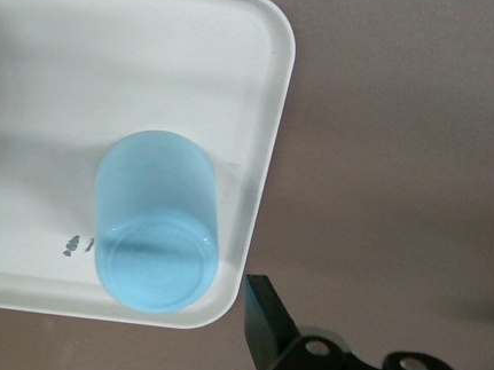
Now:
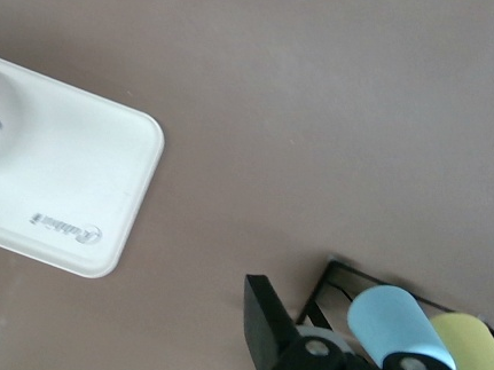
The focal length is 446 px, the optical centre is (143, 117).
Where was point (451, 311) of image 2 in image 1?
out of view
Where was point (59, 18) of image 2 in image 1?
out of view
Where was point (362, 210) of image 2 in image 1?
out of view
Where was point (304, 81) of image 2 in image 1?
out of view
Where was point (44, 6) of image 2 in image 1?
out of view
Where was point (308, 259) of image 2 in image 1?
out of view
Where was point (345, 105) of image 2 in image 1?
out of view
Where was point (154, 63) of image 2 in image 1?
out of view
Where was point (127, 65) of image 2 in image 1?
out of view
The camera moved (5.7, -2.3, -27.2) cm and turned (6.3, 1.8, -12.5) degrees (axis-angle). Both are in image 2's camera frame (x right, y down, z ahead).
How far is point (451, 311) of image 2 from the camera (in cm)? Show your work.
Same point in image 1: out of view, so can't triangulate
Depth by eye ≈ 55.7 cm
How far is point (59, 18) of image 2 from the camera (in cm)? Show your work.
Same point in image 1: out of view, so can't triangulate
Depth by eye ≈ 50.6 cm
